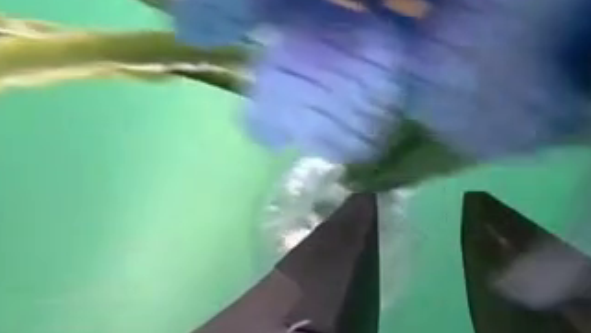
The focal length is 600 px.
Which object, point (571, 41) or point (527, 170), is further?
point (527, 170)

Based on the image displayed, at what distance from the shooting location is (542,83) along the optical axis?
6.7 centimetres

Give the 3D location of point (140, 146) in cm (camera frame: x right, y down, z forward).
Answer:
(-7.7, -1.1, 31.3)

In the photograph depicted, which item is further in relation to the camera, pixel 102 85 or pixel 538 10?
pixel 102 85

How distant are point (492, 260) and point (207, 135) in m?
0.251

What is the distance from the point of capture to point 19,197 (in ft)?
0.954

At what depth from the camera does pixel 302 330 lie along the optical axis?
61 mm

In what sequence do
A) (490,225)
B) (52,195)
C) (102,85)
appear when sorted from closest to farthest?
(490,225) → (52,195) → (102,85)

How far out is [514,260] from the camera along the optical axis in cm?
7.5

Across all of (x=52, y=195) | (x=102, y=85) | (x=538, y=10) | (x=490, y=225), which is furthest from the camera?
(x=102, y=85)

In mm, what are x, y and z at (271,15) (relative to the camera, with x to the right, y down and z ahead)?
(-3, -21, 82)

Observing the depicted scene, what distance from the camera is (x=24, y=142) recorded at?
30.6 centimetres

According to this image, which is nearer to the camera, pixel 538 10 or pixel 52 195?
pixel 538 10

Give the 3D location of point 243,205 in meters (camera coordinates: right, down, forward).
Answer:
(-0.024, 0.019, 0.303)

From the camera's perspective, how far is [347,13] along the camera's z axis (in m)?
0.078

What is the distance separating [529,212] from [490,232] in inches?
10.35

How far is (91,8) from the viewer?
1.172 ft

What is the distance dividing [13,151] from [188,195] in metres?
0.086

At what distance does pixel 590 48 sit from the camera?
0.214ft

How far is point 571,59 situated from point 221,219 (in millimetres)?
244

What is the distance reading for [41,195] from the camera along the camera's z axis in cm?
29.3
